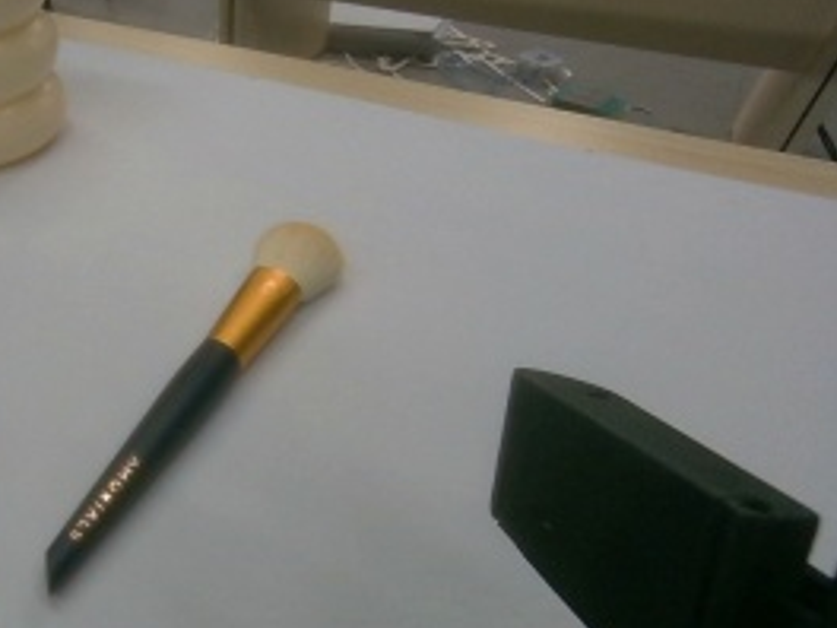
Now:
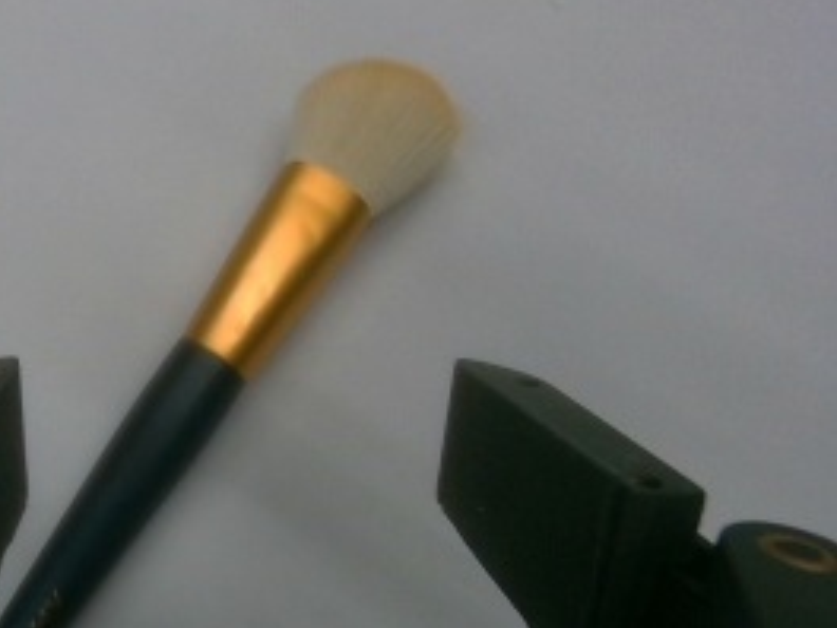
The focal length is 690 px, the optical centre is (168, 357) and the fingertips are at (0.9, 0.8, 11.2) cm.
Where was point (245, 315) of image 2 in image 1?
[241, 330]
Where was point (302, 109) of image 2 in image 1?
[261, 243]
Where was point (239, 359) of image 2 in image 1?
[239, 353]
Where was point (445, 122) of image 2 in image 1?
[337, 257]
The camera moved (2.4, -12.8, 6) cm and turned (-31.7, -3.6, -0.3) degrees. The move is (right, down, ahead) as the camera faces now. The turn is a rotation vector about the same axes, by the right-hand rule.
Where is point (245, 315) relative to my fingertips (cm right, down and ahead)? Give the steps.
Match in image 1: (241, 330)
Lens distortion: small
Corrected for the turn = (241, 330) rotated by (31.7, 3.6, 0.3) degrees = (307, -110)
Shift in y = -110 - 315 = -425 px
Pixels from centre = -110 - 357 = -467 px
Depth = (focal length × move down - pixels from centre × move ahead) / shift = (690 × (-12.8) - (-467) × 6) / (-425) = (-8832 - (-2802)) / (-425) = -6030 / (-425) = 14.2 cm
Right of the camera = (x - centre x) × depth / focal length = (245 - 168) × 14.2 / 690 = 1.6 cm
Down from the camera = (y - centre y) × depth / focal length = (315 - 357) × 14.2 / 690 = -0.9 cm
From the fingertips = (right, down, depth) - fingertips = (1.6, -0.9, 14.2) - (0.9, 0.8, 11.2) = (0.7, -1.7, 3.0) cm
Between the fingers? no
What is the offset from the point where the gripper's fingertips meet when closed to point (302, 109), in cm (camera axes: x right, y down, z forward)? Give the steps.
Match in image 1: (261, 243)
Lens distortion: small
Corrected for the turn = (261, 243) rotated by (31.7, 3.6, 0.3) degrees = (345, -249)
Shift in y = -249 - 109 = -358 px
Pixels from centre = -249 - 357 = -606 px
Depth = (focal length × move down - pixels from centre × move ahead) / shift = (690 × (-12.8) - (-606) × 6) / (-358) = (-8832 - (-3636)) / (-358) = -5196 / (-358) = 14.5 cm
Right of the camera = (x - centre x) × depth / focal length = (302 - 168) × 14.5 / 690 = 2.8 cm
Down from the camera = (y - centre y) × depth / focal length = (109 - 357) × 14.5 / 690 = -5.2 cm
From the fingertips = (right, down, depth) - fingertips = (2.8, -5.2, 14.5) - (0.9, 0.8, 11.2) = (1.9, -6.0, 3.3) cm
Between the fingers? no
